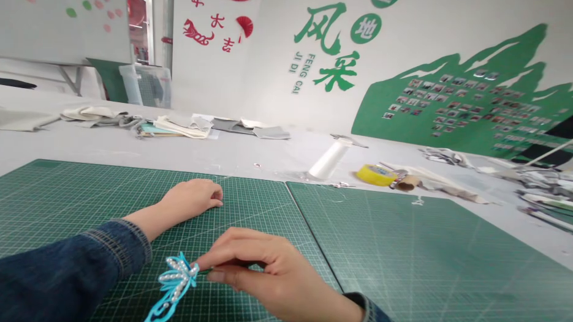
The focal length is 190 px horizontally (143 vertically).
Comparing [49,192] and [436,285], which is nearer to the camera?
[49,192]

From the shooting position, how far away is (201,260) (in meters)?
0.146

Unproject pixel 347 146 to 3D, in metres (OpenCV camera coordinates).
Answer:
(0.165, -0.049, 0.605)

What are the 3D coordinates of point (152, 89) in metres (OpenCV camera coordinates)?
(-1.561, -1.114, 1.997)

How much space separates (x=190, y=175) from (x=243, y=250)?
0.363m

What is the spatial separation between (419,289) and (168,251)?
1.355 feet

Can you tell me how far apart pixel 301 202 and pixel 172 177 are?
0.330 m

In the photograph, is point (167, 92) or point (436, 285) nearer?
point (436, 285)

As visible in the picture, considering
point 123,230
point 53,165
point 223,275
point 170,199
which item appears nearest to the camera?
point 223,275

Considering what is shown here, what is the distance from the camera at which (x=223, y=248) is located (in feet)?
0.505

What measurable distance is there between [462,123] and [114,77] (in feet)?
21.353

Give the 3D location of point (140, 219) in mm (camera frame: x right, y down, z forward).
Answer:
(-192, 104, 208)

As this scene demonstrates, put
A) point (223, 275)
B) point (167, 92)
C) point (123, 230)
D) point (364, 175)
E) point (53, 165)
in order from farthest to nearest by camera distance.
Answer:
point (167, 92) > point (364, 175) > point (53, 165) > point (123, 230) > point (223, 275)

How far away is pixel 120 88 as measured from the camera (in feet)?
5.675

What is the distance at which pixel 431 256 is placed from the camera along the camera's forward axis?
17.99 inches

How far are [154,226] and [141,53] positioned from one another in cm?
356.9

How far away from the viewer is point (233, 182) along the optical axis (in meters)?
0.471

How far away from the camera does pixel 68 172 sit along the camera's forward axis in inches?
12.53

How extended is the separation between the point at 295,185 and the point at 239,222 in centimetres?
25.0

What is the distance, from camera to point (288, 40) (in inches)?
99.77

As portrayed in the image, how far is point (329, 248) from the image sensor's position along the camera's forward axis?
14.33 inches

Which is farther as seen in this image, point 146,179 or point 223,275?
point 146,179

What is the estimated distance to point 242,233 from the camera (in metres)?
0.182
